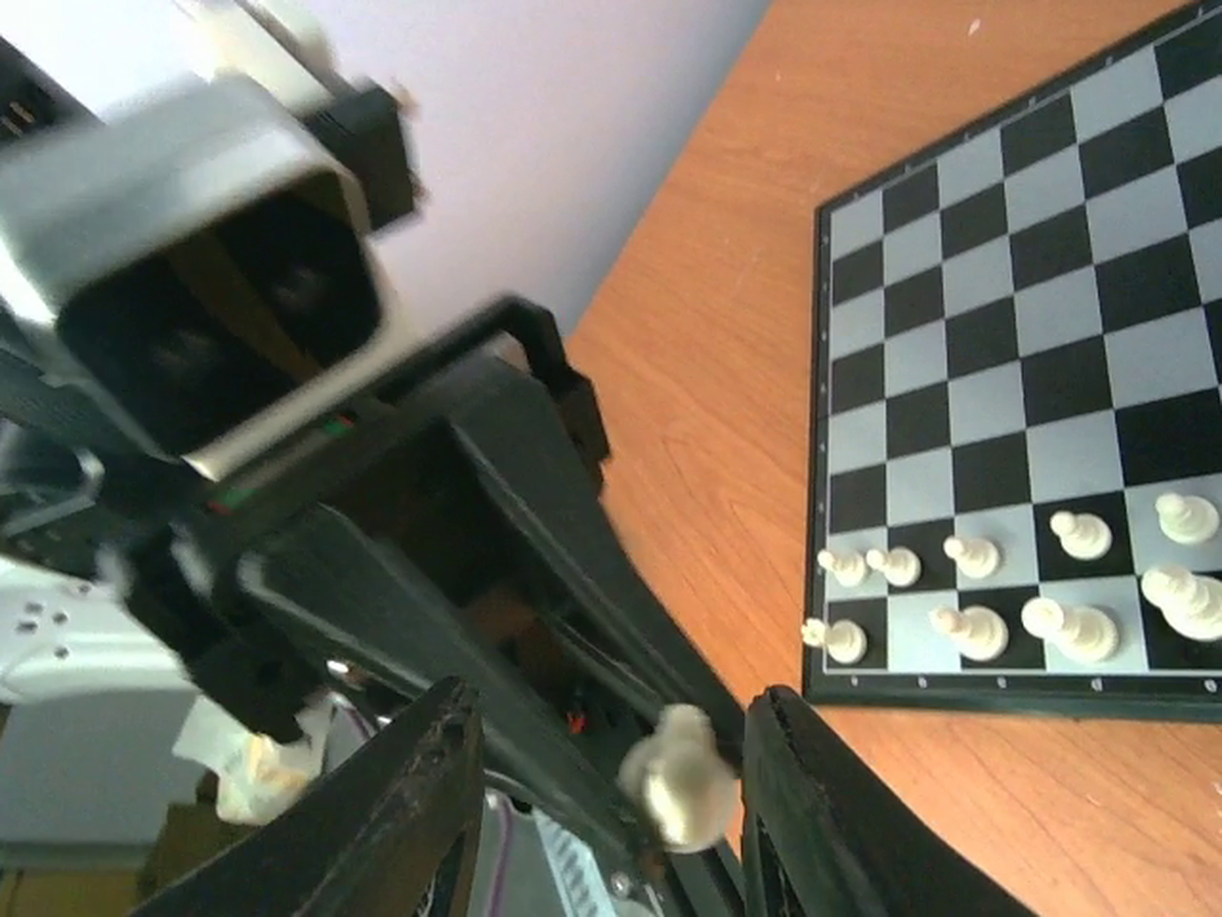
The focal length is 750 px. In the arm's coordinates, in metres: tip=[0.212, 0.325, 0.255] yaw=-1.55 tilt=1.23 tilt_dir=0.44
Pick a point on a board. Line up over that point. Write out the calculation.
Board: pixel (1020, 281)
Where the gripper would land: (1206, 822)
Error right in the picture ≈ 0.007 m, ignoring height (the point only appears left of the landing spot because of the viewpoint)
Error up in the picture ≈ 0.210 m
Picture right, in the arm's axes = (cos(yaw), sin(yaw)) = (cos(-1.55), sin(-1.55)) = (0.021, -1.000)
Picture up, in the arm's axes = (-sin(yaw), cos(yaw)) = (1.000, 0.021)
Move = error right × picture right + error up × picture up = 0.007 × (0.021, -1.000) + 0.210 × (1.000, 0.021) = (0.210, -0.003) m
Goal = tip + move = (0.212, 0.325) + (0.210, -0.003) = (0.422, 0.322) m
Distance to move = √(0.210² + (-0.003)²) = 0.210 m
Already lined up (within 0.02 m)? 0.210 ≥ 0.02, so no
